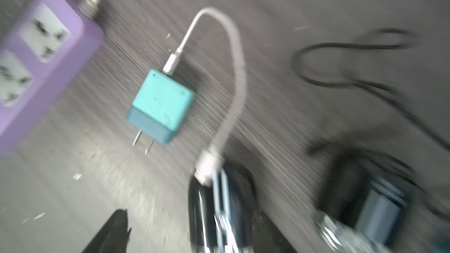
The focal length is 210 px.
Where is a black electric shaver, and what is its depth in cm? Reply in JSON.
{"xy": [219, 213], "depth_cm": 15.3}
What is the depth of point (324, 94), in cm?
17.6
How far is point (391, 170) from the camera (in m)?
0.143
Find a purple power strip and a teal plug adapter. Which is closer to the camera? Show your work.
Purple power strip: at (27, 74), depth ≈ 18.2 cm
Teal plug adapter: at (161, 110), depth ≈ 16.1 cm
Compare the depths: 16.1 < 18.2
Closer: teal plug adapter
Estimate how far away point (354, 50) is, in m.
0.173
